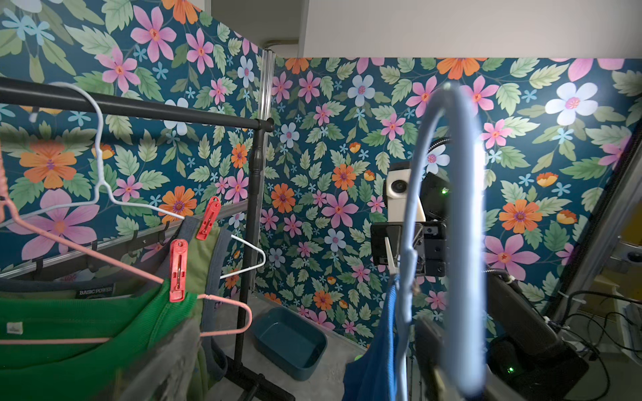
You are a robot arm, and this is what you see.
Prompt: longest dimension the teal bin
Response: 0.258 m

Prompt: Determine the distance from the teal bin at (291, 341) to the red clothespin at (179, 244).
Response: 0.742 m

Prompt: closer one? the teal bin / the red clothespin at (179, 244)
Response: The red clothespin

